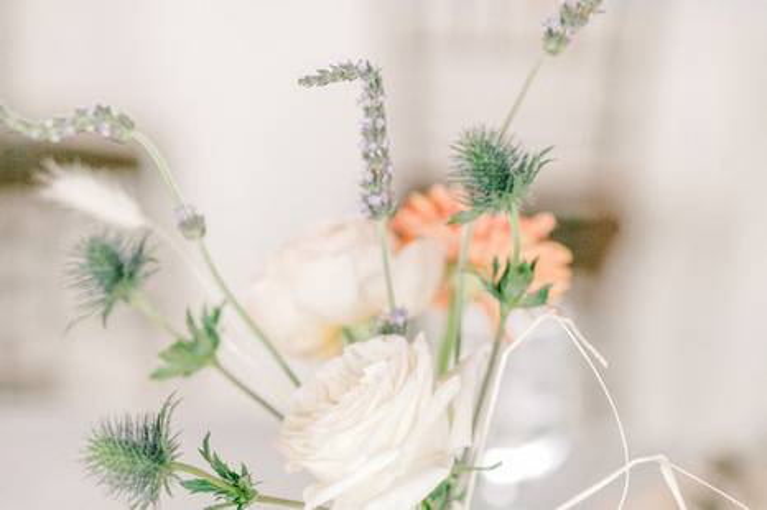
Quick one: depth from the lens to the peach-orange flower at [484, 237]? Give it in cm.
61.9 cm

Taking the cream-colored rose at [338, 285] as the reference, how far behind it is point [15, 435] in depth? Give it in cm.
24.1 cm

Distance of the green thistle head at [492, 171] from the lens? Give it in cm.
49.8 cm

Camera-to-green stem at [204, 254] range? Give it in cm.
54.9 cm

